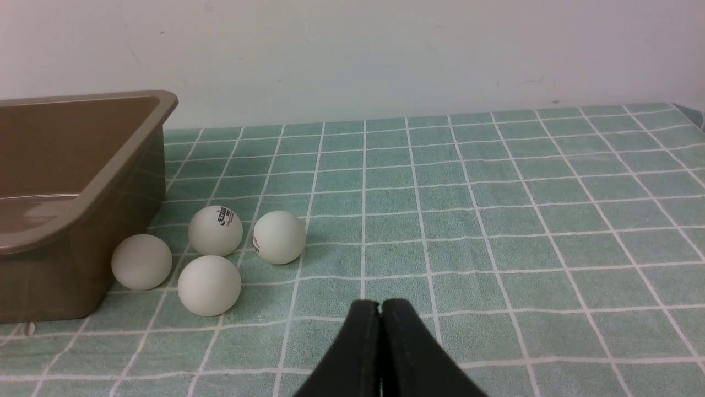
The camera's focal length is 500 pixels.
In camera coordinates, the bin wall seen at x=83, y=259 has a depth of 32cm.
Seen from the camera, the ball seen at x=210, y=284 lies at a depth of 32cm.
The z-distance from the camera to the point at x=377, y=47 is 55cm.
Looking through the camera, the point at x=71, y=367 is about 31cm away.
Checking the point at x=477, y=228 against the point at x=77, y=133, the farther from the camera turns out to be the point at x=77, y=133.
